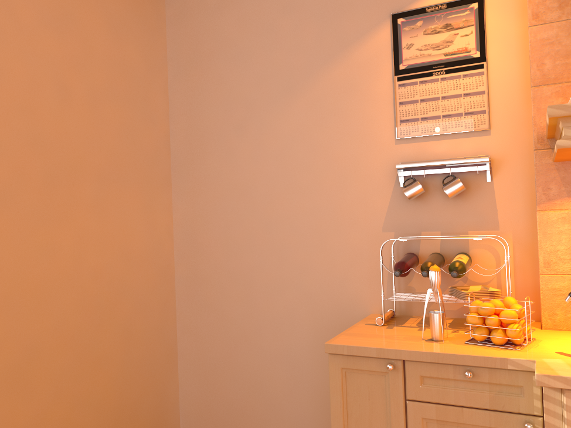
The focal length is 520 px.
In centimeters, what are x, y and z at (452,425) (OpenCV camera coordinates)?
(58, 74, 183)

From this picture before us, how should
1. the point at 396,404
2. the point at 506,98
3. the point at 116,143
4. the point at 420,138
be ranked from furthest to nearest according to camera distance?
the point at 116,143
the point at 420,138
the point at 506,98
the point at 396,404

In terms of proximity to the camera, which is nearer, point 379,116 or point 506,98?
point 506,98

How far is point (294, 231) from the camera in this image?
2.74m

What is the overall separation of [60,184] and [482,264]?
1.95 m

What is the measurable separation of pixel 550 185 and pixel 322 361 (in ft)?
4.49

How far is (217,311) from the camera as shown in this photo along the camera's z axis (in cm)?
296

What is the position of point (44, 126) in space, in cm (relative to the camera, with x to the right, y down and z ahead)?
(-107, -39, 230)

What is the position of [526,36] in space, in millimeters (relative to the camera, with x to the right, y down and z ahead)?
(1038, -768, 2245)

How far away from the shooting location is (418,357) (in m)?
1.85

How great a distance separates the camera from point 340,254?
8.63ft

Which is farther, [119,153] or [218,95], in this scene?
[218,95]

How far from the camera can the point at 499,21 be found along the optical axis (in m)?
2.29

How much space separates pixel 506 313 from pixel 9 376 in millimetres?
1950

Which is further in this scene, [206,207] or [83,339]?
[206,207]

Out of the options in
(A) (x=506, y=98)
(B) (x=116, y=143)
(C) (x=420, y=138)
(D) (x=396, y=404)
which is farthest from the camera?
(B) (x=116, y=143)

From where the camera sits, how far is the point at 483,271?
2332 millimetres

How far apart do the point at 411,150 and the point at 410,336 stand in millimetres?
885

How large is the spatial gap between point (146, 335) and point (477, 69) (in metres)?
2.15

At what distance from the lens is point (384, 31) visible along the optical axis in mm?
2515

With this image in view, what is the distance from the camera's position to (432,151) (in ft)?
7.95

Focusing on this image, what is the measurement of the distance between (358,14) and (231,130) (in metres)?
0.91

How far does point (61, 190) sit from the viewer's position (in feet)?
7.80
